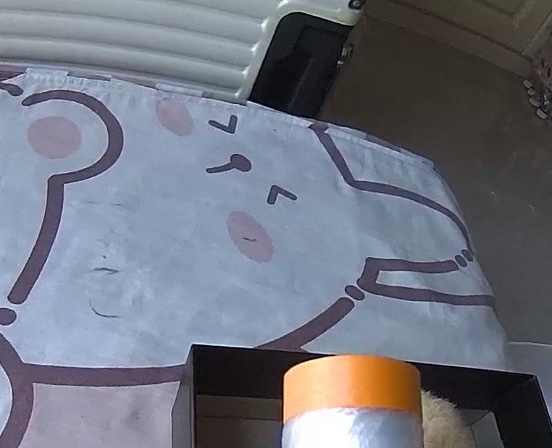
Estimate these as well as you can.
**From the camera, how far is the surface at (167, 56)?**
Approx. 47.1 cm

**From the camera, how far is the surface at (389, 386)?**
Approx. 13.8 cm

**From the camera, how far is the surface at (169, 394)?**
Approx. 28.5 cm

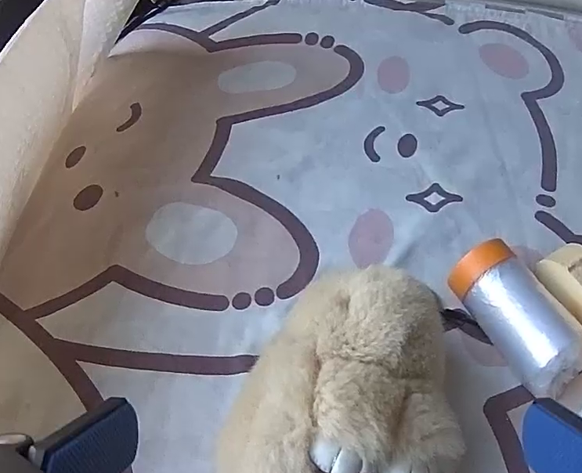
**From the camera, how far is the surface at (459, 146)?**
Approx. 42.9 cm

**From the camera, how far is the surface at (489, 177)?**
Approx. 40.8 cm

**From the camera, how far is the surface at (92, 367)?**
Approx. 34.2 cm

